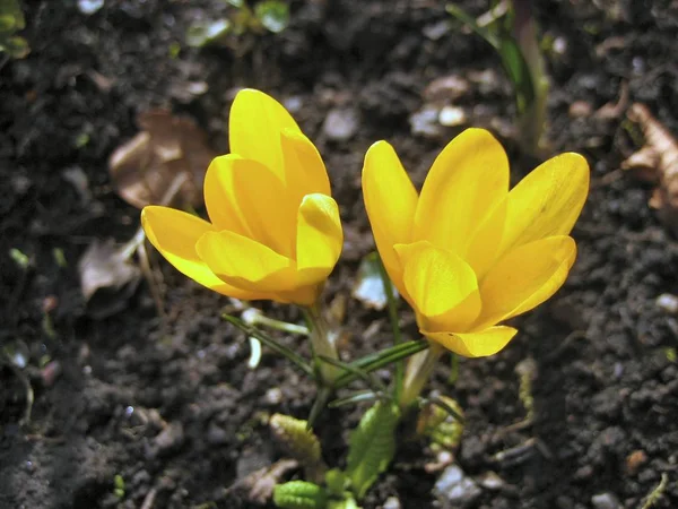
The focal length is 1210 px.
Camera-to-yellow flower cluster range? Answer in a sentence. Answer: The range from the camera to the yellow flower cluster is 242 millimeters.
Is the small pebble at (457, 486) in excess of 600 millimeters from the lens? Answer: no
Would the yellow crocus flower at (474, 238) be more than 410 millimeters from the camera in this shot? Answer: no
